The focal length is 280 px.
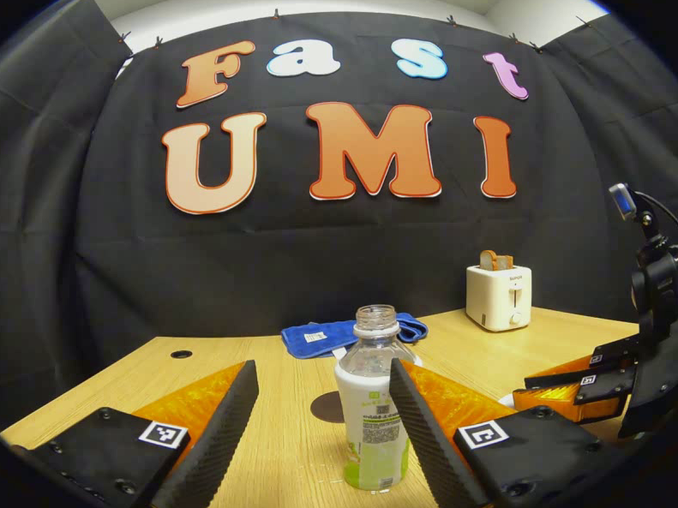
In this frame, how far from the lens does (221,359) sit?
0.489m

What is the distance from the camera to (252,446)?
0.224m

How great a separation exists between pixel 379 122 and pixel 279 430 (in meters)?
0.762

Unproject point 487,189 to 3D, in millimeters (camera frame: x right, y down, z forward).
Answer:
(430, -206, 687)

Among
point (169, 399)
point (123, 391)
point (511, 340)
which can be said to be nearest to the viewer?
point (169, 399)

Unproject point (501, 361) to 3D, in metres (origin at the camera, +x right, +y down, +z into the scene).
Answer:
(0.283, 0.211, 0.378)

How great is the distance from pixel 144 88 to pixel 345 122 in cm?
73.9

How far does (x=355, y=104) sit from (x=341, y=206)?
1.069 ft

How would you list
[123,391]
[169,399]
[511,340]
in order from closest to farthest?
[169,399] < [123,391] < [511,340]

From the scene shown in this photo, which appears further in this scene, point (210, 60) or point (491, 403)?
point (210, 60)

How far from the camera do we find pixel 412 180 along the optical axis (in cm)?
66.8

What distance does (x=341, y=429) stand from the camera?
267 mm

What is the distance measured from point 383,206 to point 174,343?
65.3 centimetres

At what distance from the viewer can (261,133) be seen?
2.030 ft

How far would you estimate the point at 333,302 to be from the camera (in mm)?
685

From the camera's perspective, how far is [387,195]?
66.4 cm

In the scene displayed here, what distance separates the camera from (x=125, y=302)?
59.2cm

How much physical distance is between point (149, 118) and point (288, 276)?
0.718m

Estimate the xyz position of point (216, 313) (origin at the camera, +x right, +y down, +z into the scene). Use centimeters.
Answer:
(-31.5, 17.9, 64.3)

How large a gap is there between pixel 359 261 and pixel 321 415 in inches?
17.37

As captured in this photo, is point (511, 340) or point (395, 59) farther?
point (395, 59)

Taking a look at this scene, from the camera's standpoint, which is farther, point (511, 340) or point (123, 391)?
point (511, 340)

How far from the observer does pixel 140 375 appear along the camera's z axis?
0.358m
